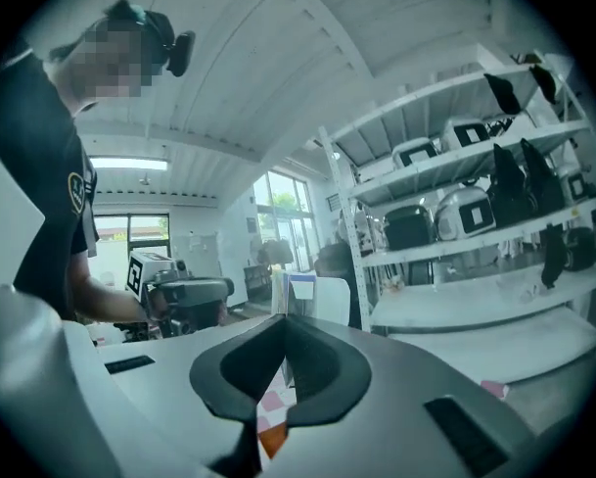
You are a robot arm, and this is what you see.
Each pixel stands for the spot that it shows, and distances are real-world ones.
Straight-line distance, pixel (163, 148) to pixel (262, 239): 11.2 feet.
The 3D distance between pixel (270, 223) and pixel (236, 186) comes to 7.2 feet.
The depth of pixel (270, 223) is 16.4 feet.
